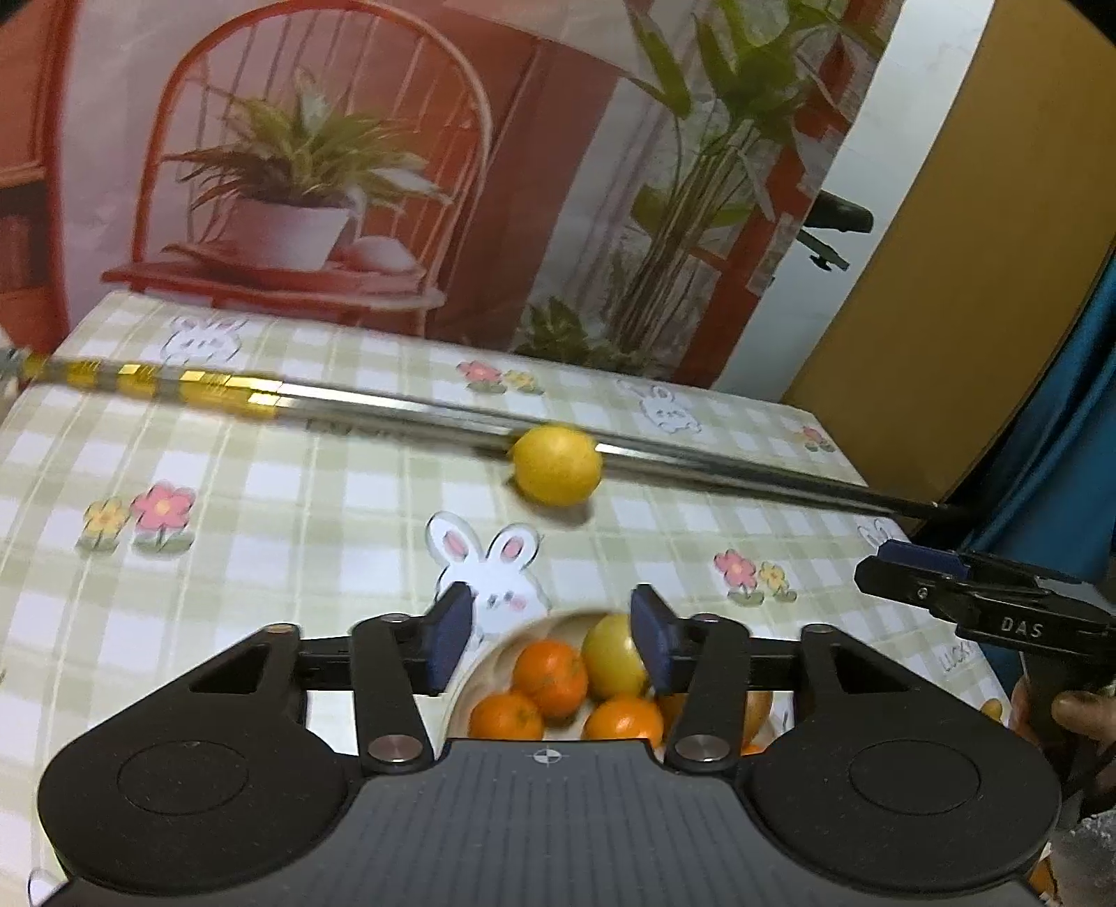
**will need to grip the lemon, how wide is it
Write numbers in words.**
six centimetres

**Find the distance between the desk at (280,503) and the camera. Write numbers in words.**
twenty-eight centimetres

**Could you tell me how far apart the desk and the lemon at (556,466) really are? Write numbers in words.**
eighteen centimetres

